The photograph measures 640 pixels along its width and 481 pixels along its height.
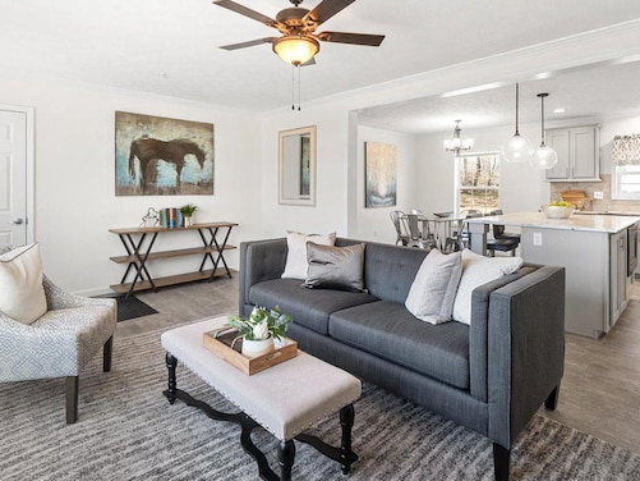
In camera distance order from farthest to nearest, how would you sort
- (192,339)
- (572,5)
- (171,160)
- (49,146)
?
(171,160) > (49,146) > (572,5) > (192,339)

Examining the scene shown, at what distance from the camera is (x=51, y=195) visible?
457cm

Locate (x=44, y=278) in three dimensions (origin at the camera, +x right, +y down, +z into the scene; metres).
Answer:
(-1.89, 0.26, 2.82)

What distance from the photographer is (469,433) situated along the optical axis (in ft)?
7.32

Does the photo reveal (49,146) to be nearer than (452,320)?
No

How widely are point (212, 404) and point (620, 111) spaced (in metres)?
6.94

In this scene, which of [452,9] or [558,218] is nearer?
[452,9]

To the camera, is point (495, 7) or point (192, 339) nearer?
point (192, 339)

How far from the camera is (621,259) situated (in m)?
3.91

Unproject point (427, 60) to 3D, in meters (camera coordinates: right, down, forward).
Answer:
(1.02, -1.71, 3.93)

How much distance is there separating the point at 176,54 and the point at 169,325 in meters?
2.50

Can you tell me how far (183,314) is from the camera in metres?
4.28

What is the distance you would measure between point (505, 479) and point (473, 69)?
352 centimetres

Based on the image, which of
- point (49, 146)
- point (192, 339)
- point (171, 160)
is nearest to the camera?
point (192, 339)

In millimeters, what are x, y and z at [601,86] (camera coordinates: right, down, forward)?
(3266, -1794, 4843)

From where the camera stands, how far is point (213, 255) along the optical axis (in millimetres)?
6083

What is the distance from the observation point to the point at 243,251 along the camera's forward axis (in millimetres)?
3555

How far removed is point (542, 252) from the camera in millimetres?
4027

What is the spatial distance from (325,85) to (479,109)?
2.75 metres

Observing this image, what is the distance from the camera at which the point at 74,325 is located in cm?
241

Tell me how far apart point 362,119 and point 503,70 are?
3539mm

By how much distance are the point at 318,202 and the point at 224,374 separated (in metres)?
3.96

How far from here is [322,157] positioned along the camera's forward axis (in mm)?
5559
